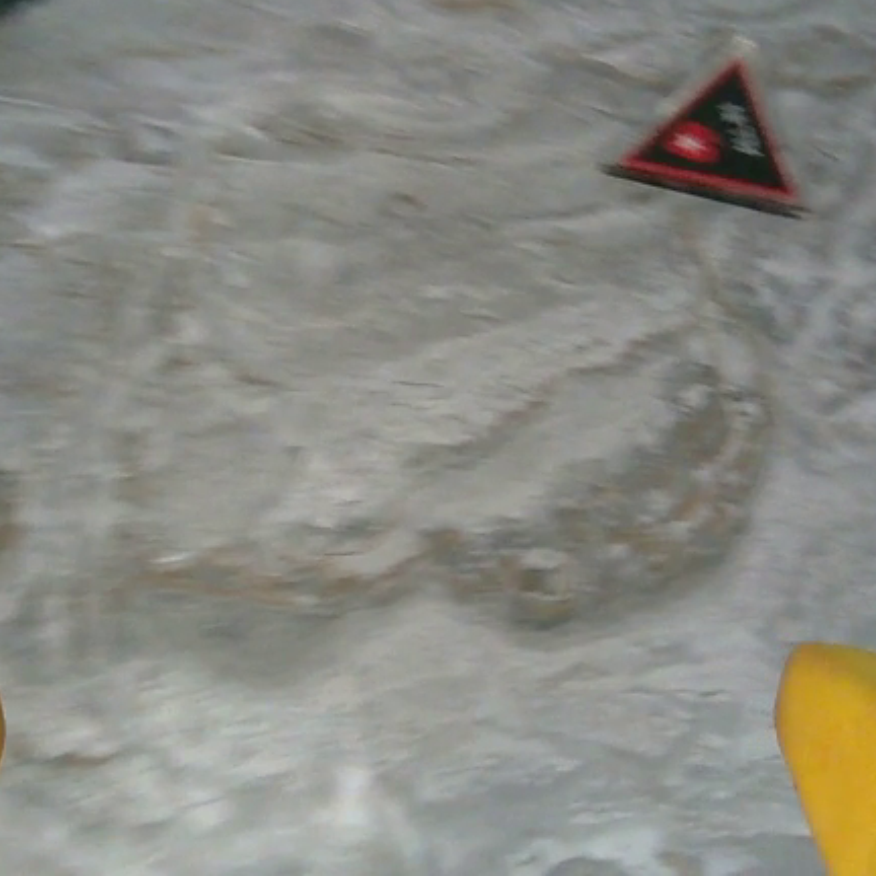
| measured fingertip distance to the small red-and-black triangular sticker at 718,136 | 24.4 cm. |
